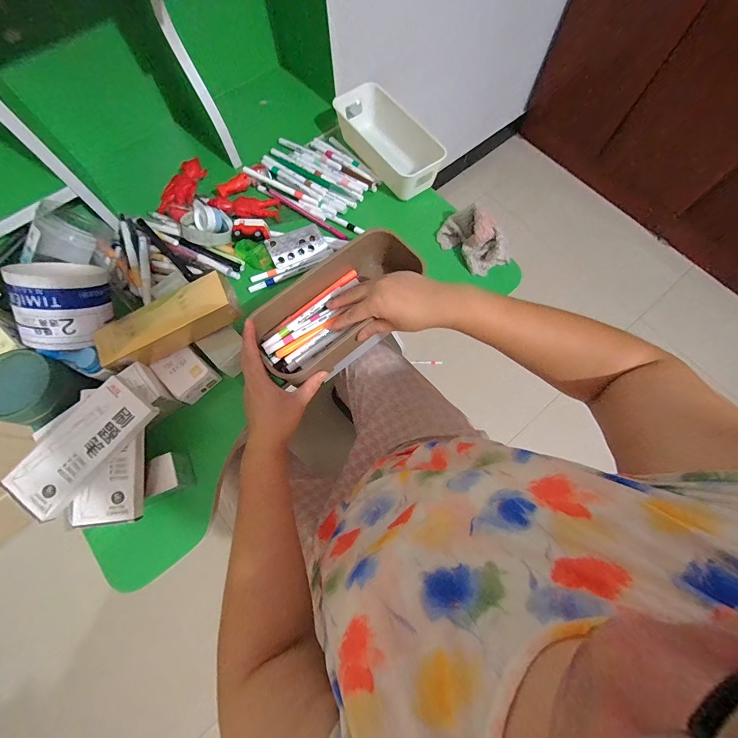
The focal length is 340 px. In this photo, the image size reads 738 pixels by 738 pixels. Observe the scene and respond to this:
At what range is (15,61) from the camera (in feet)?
1.530

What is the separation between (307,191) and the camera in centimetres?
56.0

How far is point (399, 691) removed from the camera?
209 mm

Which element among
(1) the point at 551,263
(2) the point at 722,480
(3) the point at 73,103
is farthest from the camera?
(1) the point at 551,263

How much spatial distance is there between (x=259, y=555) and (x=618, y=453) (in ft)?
1.272

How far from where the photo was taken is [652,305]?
4.435ft

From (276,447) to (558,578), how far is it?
309 mm

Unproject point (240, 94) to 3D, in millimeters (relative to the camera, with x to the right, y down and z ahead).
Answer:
(-238, -508, 625)

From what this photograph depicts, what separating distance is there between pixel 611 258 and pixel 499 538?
157.0 cm

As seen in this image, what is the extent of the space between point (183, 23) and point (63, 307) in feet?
1.659

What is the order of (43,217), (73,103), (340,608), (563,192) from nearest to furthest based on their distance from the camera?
(340,608)
(43,217)
(73,103)
(563,192)

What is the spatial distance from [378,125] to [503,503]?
0.630m

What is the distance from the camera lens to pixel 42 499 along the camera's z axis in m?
0.345

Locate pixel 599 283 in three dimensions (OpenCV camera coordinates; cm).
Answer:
(98.5, -36.4, 143.8)

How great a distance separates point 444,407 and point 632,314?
1278 millimetres

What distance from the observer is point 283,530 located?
38.4 centimetres

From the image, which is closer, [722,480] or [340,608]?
[722,480]

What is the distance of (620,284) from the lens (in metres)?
1.398

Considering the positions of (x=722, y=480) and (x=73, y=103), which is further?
(x=73, y=103)

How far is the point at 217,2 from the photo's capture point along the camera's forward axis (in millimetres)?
533

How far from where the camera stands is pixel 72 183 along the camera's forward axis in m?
0.456

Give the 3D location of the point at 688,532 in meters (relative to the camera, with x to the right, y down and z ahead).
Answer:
(0.186, 0.095, 0.196)
